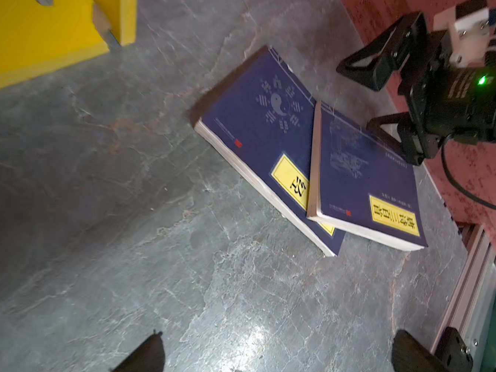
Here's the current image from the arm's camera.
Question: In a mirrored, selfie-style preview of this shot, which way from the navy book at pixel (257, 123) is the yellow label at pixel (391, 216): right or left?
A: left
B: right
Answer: A

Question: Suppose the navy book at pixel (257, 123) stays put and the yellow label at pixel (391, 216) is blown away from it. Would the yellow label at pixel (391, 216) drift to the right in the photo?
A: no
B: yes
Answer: B

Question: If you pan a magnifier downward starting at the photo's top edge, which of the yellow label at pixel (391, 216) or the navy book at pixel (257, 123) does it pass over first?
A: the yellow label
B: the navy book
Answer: B

